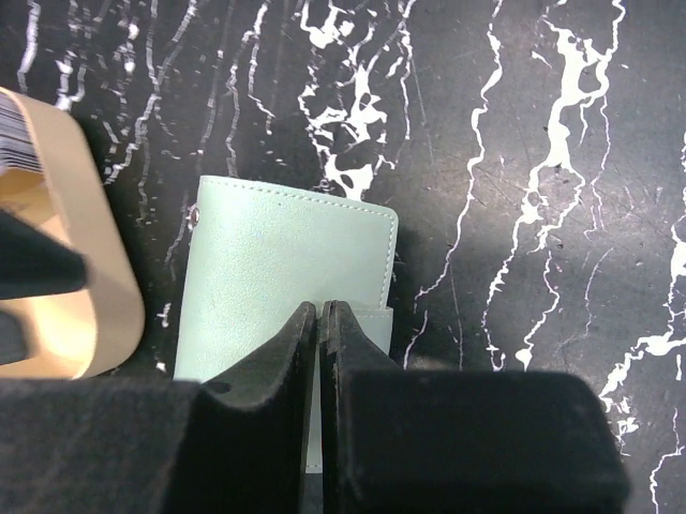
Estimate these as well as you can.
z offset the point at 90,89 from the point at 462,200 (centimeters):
7.2
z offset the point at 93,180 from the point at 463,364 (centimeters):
5.4
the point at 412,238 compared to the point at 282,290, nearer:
point at 282,290
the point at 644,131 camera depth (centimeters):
18.5
